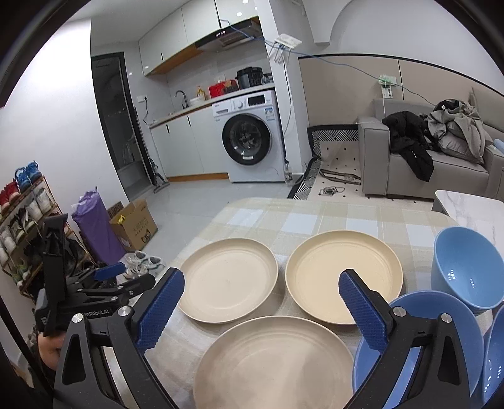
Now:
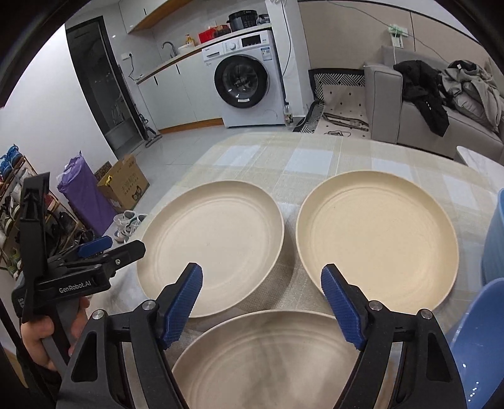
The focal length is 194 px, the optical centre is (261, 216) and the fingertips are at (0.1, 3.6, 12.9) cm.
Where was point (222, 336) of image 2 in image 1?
[229, 340]
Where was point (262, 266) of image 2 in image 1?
[262, 295]
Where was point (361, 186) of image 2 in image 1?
[335, 241]
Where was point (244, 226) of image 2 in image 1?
[251, 269]
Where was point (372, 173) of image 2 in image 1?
[344, 232]
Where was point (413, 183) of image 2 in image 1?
[376, 237]
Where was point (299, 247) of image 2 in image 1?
[287, 283]
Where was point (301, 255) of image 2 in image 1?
[289, 288]
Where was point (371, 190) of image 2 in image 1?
[343, 244]
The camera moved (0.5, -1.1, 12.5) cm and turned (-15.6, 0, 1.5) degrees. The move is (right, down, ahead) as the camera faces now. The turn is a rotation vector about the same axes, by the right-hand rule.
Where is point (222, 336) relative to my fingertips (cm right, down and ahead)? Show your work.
Match in image 1: (229, 340)
Lens distortion: too large to triangulate
Depth by eye ≈ 14.6 cm
Right of the camera ≈ -3.5 cm
Down from the camera ≈ 10.7 cm
From the fingertips = (right, down, depth) − fingertips = (-3.5, 10.7, 14.6) − (0.1, 3.6, 12.9) = (-3.6, 7.1, 1.7) cm
Is that point where the fingertips would close? no
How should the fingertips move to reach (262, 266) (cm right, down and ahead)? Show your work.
Match in image 1: (262, 295)
Lens distortion: too large to triangulate
Depth by eye ≈ 20.3 cm
Right of the camera ≈ 0.1 cm
Down from the camera ≈ 5.4 cm
From the fingertips = (right, down, depth) − fingertips = (0.1, 5.4, 20.3) − (0.1, 3.6, 12.9) = (0.0, 1.8, 7.4) cm
Is that point where the fingertips would close? no
